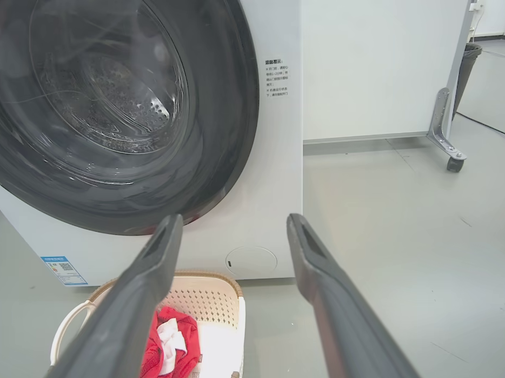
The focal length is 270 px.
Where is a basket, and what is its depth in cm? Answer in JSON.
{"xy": [204, 295], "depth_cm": 51.9}
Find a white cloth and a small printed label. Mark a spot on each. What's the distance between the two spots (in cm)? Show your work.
White cloth: at (170, 335), depth: about 47.3 cm
Small printed label: at (276, 68), depth: about 33.8 cm
Gap in the image plane: about 44.0 cm
Depth gap = 47.3 - 33.8 = 13.5 cm
Straight-line distance = sqrt(gap in the image plane^2 + depth gap^2) = sqrt(44.0^2 + 13.5^2) = 46.0 cm
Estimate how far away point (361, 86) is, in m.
0.889
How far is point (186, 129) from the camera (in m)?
0.391
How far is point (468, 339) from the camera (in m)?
0.469
